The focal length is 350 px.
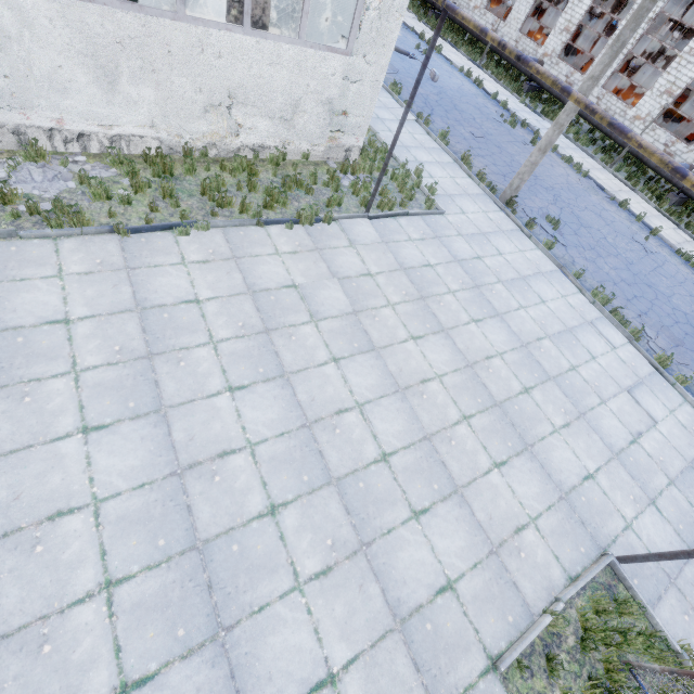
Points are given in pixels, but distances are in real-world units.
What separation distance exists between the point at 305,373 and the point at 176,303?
2714mm

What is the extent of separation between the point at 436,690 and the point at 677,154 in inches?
1211

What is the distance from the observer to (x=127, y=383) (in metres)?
5.34

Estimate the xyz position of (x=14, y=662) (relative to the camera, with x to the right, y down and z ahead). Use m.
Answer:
(-3.35, 3.17, 3.49)

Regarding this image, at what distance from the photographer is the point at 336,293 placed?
7699 mm

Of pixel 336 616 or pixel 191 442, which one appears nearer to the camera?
pixel 336 616

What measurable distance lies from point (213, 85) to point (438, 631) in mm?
11278

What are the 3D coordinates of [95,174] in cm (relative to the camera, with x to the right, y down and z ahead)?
(-552, -380, 763)

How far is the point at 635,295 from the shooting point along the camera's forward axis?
12.0m

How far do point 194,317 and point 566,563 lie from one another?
25.3 ft

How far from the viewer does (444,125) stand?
15.9 m

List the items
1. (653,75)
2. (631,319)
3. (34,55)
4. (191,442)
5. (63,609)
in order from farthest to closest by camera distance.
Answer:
(653,75)
(631,319)
(34,55)
(191,442)
(63,609)

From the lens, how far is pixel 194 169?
8.54 m

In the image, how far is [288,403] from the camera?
594 centimetres

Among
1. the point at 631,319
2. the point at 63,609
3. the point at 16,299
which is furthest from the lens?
the point at 631,319

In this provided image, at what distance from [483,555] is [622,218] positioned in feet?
57.2

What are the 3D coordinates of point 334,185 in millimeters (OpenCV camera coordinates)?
(-355, -4586, 9883)

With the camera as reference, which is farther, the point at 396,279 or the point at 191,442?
the point at 396,279

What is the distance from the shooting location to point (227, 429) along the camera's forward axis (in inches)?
211

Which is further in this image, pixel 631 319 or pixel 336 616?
pixel 631 319

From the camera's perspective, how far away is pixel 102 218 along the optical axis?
7.00 m

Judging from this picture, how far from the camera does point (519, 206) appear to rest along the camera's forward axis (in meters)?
13.3

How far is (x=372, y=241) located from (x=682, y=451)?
9037 millimetres
